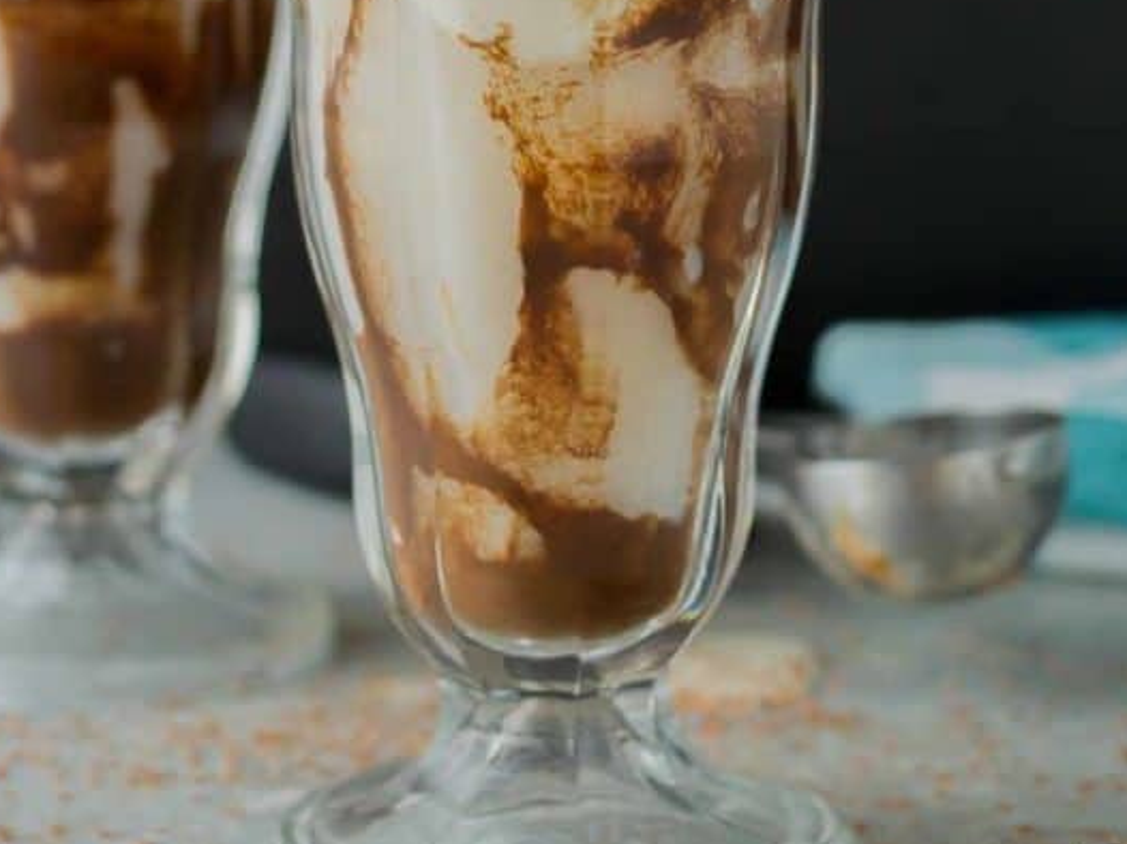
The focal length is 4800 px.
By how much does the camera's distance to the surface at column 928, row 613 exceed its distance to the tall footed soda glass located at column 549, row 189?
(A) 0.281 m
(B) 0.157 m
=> (B) 0.157 m
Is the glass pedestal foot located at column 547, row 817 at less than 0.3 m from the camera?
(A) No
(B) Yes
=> (A) No
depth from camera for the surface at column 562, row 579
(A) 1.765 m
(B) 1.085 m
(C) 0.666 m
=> (C) 0.666 m
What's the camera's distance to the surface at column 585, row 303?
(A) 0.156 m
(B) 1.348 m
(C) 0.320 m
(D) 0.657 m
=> (D) 0.657 m
